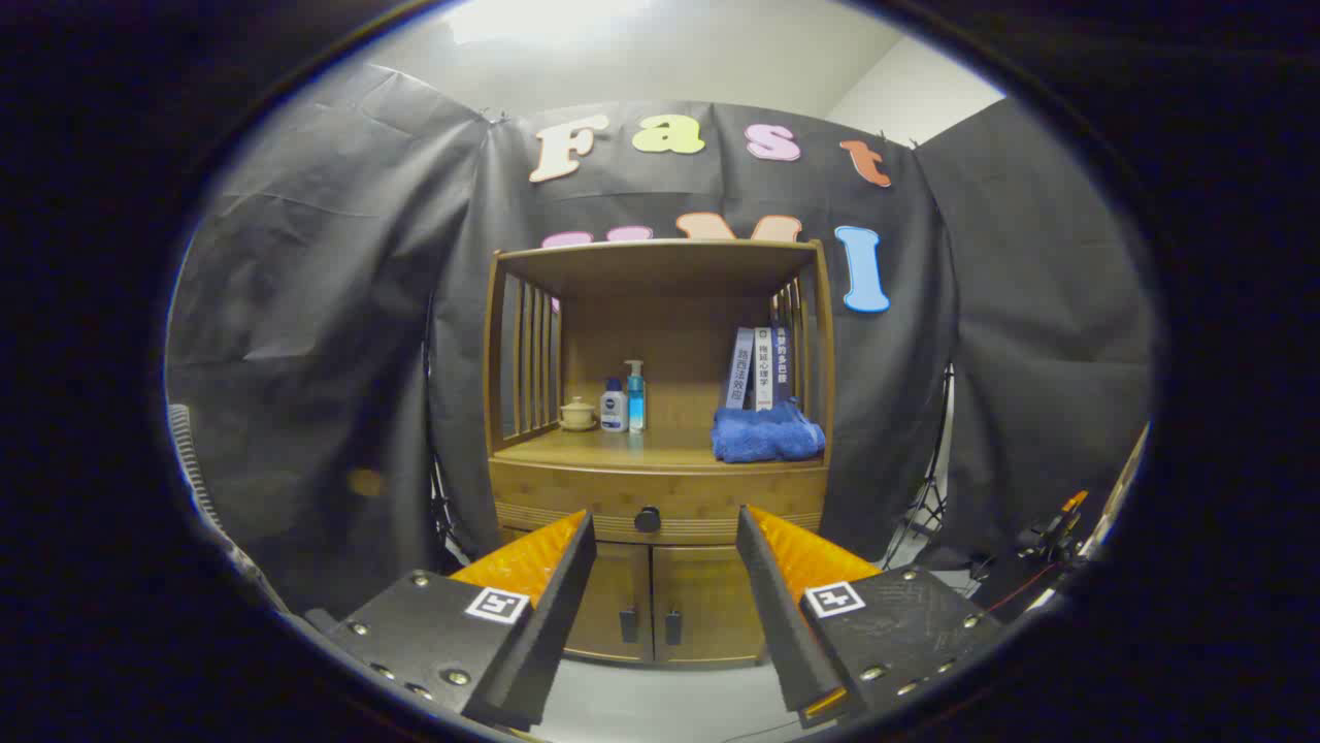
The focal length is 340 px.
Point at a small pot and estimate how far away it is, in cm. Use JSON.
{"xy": [574, 414], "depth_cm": 75.0}
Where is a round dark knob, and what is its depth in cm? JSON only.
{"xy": [648, 517], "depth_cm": 44.0}
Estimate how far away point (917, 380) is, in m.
0.846
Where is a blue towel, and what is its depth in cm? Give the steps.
Position in the image: (771, 434)
Opposite edges: (711, 433), (820, 429)
Size in pixels = √((820 - 711)² + (433 - 429)²) = 109 px
Actual size ≈ 17.0 cm
Distance from the camera = focal length × actual size / size in pixels = 340 × 17.0 / 109 = 53.0 cm
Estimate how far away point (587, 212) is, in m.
0.809
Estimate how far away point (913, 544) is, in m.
0.980
